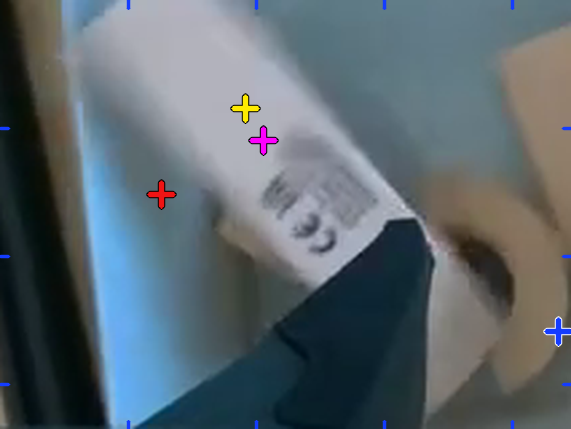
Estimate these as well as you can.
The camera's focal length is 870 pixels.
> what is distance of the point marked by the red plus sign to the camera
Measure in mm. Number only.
224
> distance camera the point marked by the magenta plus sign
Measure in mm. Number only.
212
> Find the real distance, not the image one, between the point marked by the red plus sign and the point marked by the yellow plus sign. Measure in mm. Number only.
31
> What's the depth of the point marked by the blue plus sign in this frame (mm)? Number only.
214
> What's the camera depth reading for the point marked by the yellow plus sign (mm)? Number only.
211
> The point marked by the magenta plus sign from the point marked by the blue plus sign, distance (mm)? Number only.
87
